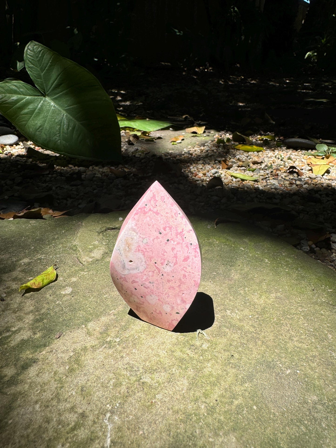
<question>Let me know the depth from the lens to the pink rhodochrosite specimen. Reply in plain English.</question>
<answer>Along the camera's viewing axis, the pink rhodochrosite specimen is 477 millimeters out.</answer>
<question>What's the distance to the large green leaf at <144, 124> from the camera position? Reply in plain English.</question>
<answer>The large green leaf at <144, 124> appears at a camera distance of 1030 millimeters.</answer>
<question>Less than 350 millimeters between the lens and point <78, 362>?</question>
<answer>no</answer>
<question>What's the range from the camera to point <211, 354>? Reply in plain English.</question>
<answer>From where the picture was taken, point <211, 354> is about 483 millimeters away.</answer>
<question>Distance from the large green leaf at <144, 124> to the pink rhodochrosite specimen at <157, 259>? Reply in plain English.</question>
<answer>Straight-line distance, the pink rhodochrosite specimen at <157, 259> to the large green leaf at <144, 124>: 593 millimeters.</answer>
